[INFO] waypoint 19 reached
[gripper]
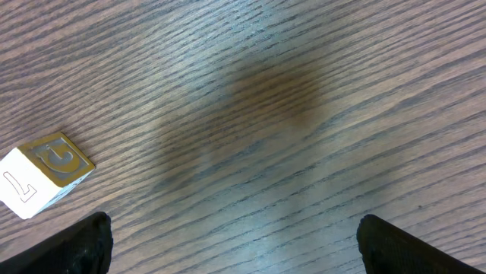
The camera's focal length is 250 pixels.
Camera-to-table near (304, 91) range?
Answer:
13.3 cm
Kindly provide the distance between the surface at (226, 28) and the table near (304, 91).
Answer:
5.3 cm
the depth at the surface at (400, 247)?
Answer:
7.1 cm
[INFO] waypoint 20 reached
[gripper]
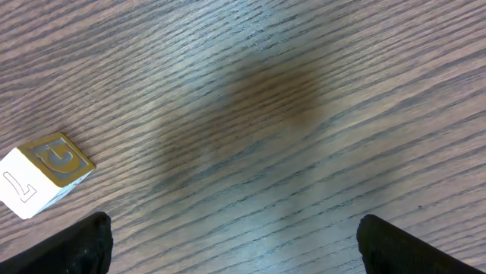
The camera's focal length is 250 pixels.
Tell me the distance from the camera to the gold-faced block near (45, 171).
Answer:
12.2 cm
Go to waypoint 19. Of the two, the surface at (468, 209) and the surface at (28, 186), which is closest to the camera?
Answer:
the surface at (28, 186)
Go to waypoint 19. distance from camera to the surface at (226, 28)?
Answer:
12.8 cm
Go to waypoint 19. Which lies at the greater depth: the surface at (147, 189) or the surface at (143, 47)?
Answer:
the surface at (147, 189)
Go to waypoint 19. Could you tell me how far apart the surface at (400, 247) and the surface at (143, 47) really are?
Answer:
14.2 cm
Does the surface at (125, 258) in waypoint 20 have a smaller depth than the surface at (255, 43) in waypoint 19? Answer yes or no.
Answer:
no
